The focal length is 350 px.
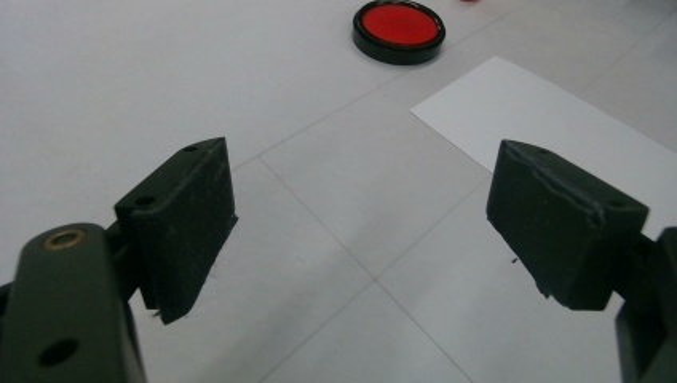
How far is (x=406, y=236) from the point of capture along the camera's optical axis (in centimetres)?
16.9

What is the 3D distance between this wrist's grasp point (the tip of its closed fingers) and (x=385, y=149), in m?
0.10

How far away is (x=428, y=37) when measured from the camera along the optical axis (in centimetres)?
24.8

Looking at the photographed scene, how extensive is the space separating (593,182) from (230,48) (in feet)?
0.78

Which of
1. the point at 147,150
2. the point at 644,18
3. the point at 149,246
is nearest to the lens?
the point at 149,246

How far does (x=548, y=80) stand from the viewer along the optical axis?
250mm

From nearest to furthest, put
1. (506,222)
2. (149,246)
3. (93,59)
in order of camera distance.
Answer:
1. (149,246)
2. (506,222)
3. (93,59)

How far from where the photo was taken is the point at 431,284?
6.17 inches

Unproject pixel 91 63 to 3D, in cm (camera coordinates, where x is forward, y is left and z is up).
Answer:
(22.6, 16.2, 8.5)

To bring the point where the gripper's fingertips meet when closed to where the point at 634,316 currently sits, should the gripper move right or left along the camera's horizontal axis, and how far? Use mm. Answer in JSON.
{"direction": "right", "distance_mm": 51}

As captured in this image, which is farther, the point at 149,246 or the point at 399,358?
the point at 399,358

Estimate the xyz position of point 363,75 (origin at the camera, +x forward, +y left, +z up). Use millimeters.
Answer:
(238, -17, 80)

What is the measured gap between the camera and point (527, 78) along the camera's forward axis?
9.82 inches

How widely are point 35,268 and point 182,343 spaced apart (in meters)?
0.09

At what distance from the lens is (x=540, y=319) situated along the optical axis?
0.15m

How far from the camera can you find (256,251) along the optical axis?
0.16m

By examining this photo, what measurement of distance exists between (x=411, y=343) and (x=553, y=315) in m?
0.07

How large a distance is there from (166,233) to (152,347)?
0.291ft

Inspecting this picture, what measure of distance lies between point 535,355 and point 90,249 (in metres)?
0.16

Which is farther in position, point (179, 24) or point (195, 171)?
point (179, 24)

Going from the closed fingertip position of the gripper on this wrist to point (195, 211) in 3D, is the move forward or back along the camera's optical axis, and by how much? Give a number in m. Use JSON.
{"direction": "back", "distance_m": 0.025}

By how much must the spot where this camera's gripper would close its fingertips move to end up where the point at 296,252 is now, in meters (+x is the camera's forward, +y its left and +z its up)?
(0.053, 0.024, -0.033)

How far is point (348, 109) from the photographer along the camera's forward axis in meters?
0.22

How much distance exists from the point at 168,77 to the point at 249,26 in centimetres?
7.8

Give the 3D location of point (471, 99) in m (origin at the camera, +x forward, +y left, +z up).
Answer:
(0.232, -0.089, 0.062)

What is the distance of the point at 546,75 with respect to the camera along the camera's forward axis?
0.832 ft
